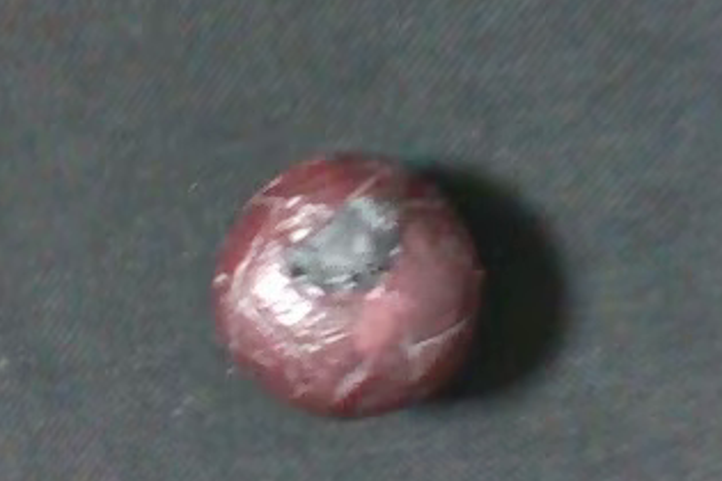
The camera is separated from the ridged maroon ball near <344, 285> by 11.4 in.
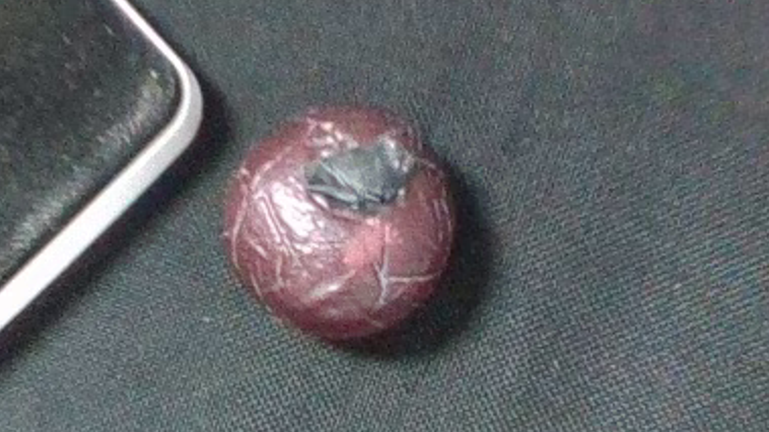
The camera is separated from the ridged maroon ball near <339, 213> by 11.2 in.
